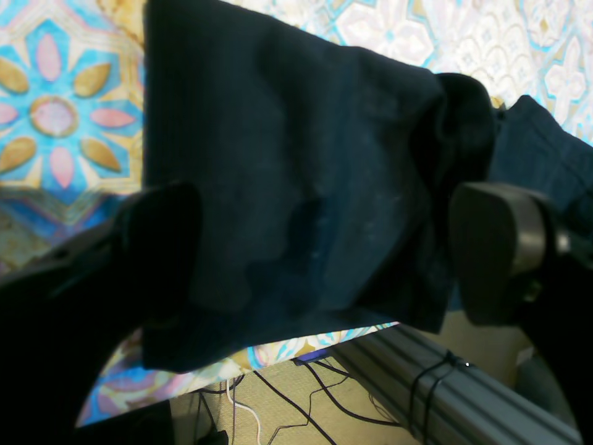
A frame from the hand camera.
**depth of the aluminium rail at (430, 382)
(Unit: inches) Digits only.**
10.9

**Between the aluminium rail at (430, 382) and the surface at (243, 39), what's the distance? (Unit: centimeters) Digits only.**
28.9

